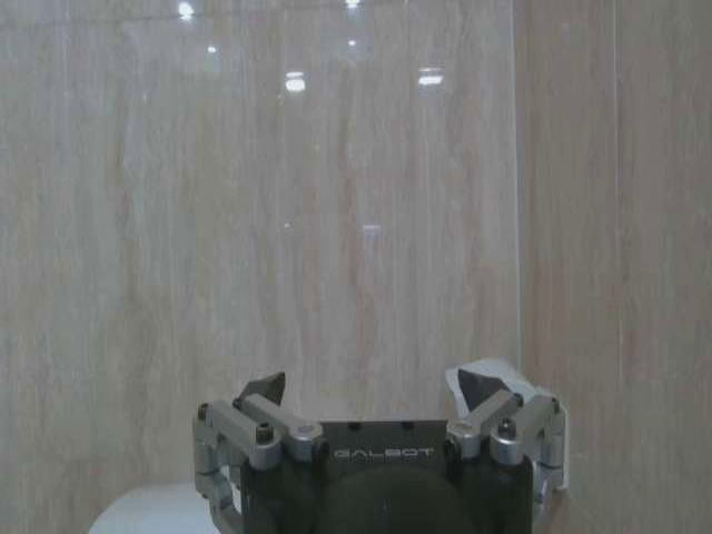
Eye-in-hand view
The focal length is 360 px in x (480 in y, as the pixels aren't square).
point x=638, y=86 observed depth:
36.7 cm
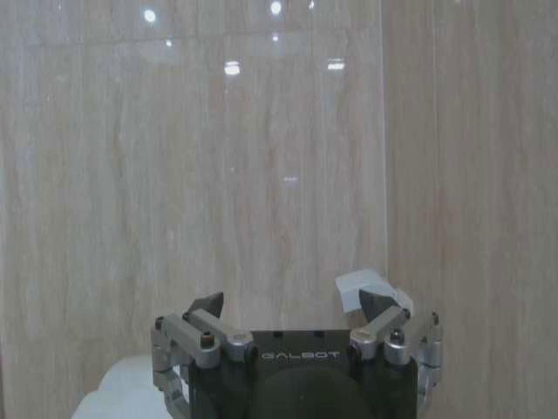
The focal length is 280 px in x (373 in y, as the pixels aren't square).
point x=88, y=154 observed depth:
75.1 cm
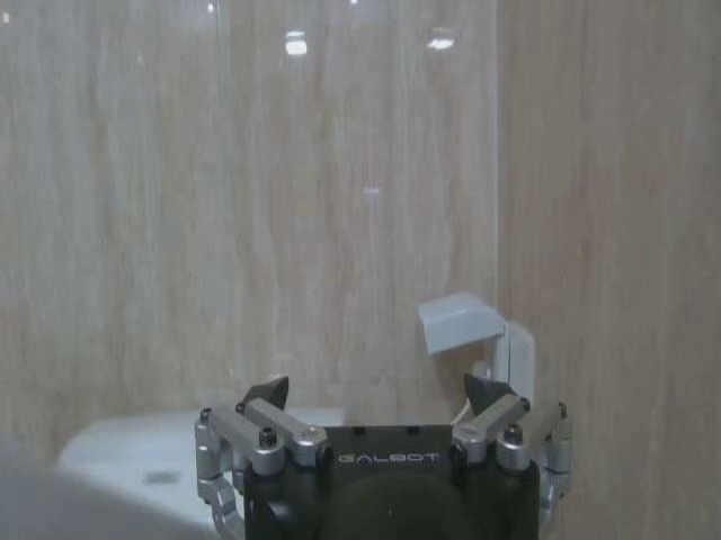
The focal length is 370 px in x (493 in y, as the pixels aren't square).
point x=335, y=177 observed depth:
64.9 cm
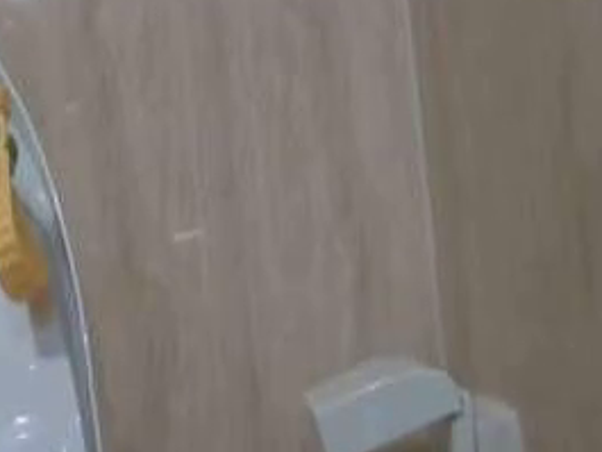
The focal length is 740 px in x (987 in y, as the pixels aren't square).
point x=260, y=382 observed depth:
71.1 cm
